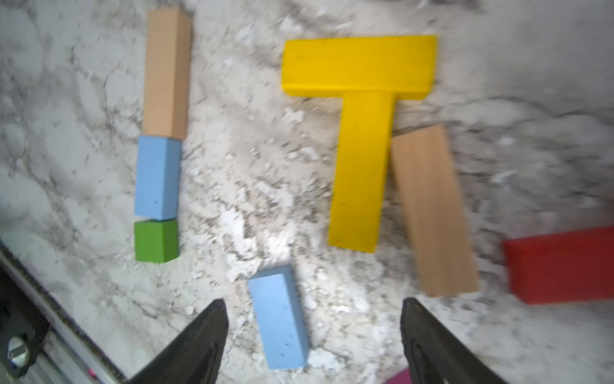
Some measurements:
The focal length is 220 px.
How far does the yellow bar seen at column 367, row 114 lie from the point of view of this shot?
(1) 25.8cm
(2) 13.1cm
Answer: 2
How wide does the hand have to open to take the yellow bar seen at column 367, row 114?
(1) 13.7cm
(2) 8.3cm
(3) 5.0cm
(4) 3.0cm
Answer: 4
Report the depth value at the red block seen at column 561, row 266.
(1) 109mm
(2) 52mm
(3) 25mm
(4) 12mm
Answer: 1
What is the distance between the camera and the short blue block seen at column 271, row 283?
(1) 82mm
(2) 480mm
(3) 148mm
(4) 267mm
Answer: 3
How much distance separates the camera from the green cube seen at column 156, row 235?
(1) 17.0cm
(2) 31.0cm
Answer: 1
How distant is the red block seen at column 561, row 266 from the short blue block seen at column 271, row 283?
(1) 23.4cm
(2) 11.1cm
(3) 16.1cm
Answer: 3
